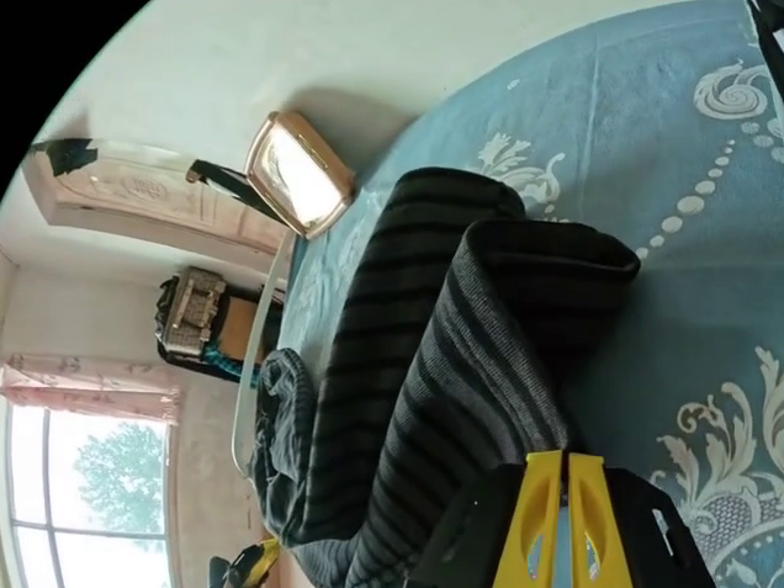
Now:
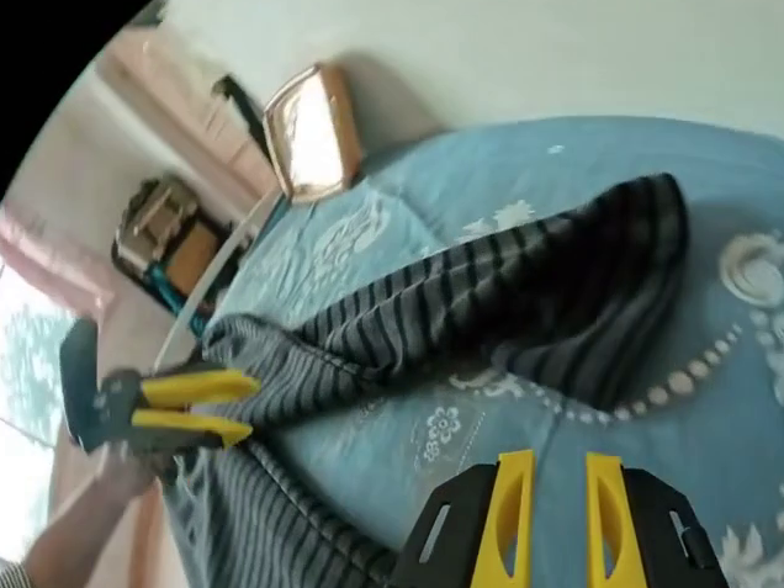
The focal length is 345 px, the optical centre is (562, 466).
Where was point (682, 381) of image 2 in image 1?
[692, 203]
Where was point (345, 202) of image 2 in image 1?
[352, 215]
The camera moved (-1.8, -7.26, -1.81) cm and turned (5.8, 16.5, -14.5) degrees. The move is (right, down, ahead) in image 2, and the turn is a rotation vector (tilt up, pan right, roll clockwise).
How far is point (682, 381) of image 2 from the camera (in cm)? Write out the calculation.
Same point in image 1: (692, 203)
Lens distortion: too large to triangulate
Depth by eye ≈ 23.7 cm
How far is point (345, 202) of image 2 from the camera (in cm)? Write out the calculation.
Same point in image 1: (352, 215)
Lens distortion: too large to triangulate
Depth by eye ≈ 48.7 cm
